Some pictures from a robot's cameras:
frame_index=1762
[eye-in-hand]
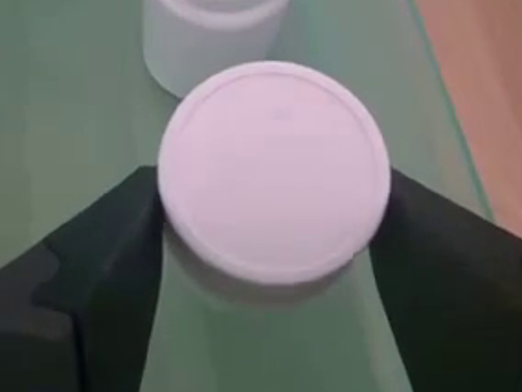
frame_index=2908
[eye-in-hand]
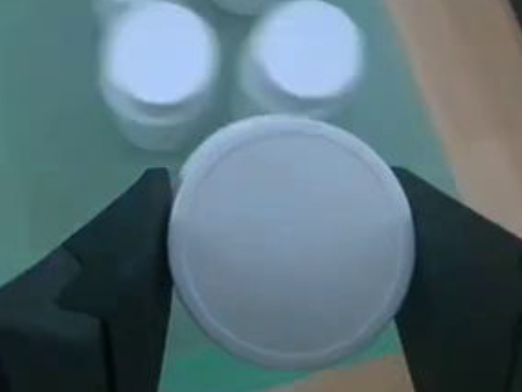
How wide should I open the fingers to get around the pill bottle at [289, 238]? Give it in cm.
3

